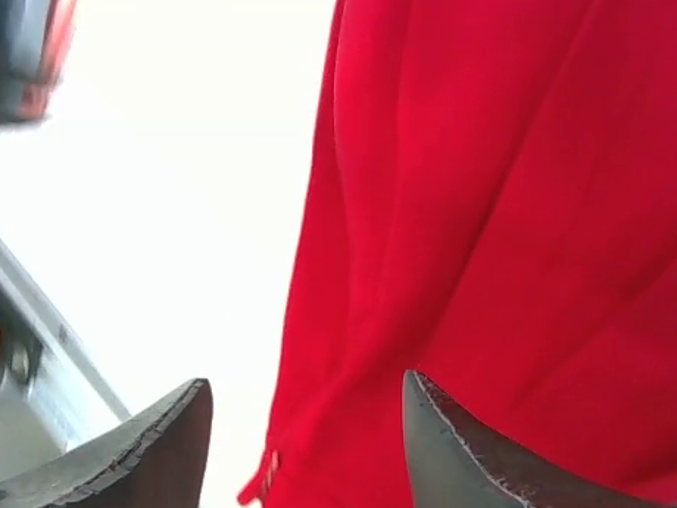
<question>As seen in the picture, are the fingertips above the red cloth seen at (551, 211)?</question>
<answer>No</answer>
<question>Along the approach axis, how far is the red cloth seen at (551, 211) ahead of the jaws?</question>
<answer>9.8 centimetres</answer>
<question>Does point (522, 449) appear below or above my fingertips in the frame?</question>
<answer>Below</answer>
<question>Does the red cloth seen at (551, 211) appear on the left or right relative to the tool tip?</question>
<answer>Right</answer>
